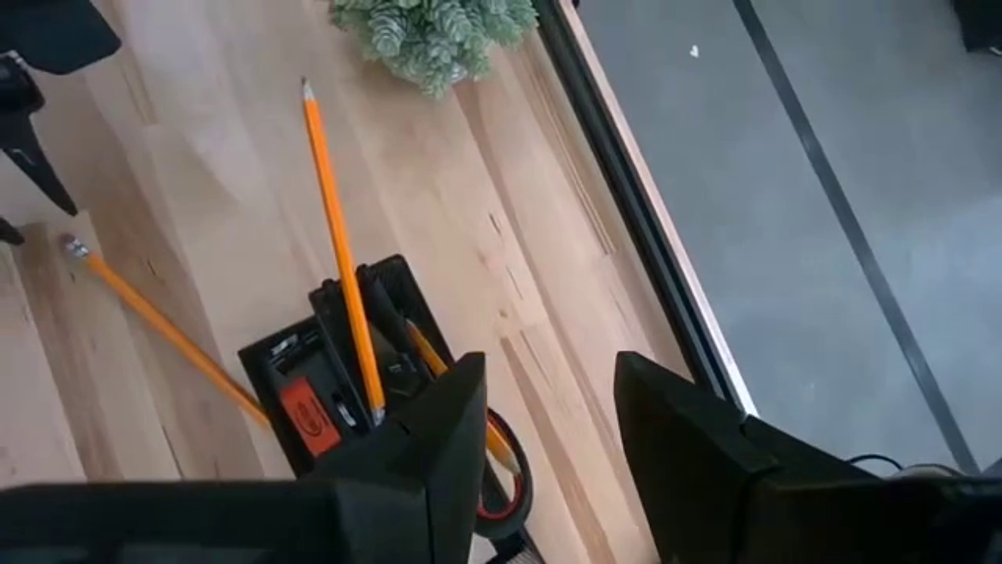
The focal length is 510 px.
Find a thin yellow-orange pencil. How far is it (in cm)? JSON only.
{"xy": [71, 243], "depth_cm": 31.2}
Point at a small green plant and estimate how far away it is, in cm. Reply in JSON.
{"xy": [429, 36], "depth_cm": 31.3}
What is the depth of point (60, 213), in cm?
31.5
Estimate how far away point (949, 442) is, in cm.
151.1
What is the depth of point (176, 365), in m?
0.32
